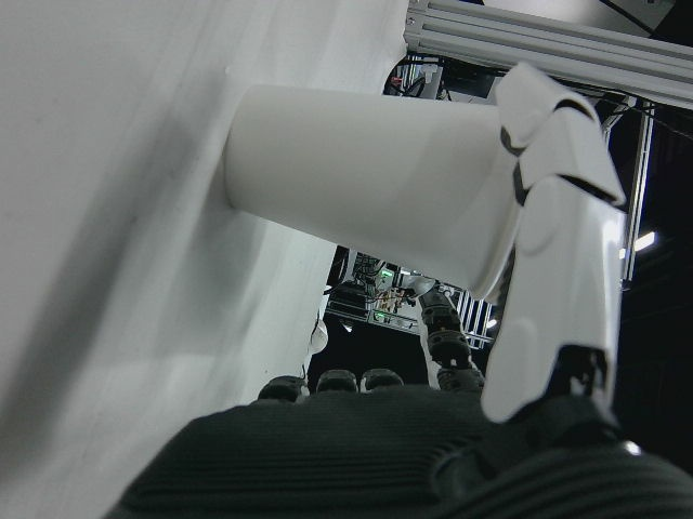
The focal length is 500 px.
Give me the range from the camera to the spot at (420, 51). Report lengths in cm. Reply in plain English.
From the lens, the spot at (420, 51) is about 61.8 cm away.

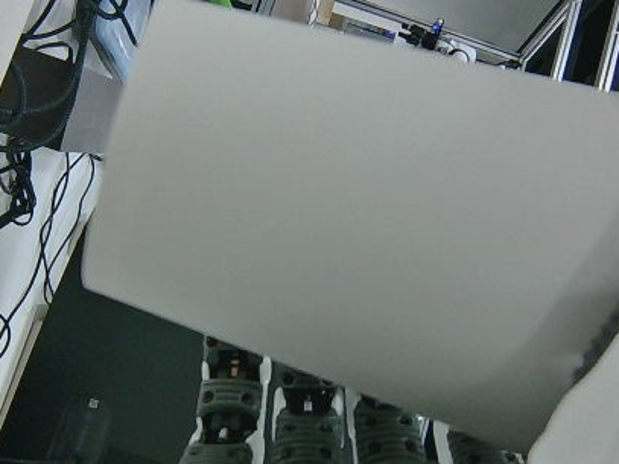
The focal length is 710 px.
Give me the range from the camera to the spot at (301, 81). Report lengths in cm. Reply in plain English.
From the lens, the spot at (301, 81) is about 11.9 cm away.

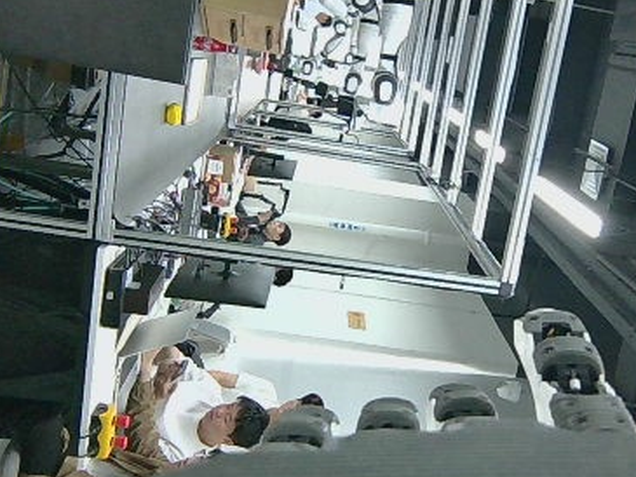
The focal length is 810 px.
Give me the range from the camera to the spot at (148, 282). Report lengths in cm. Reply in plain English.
From the lens, the spot at (148, 282) is about 248.1 cm away.

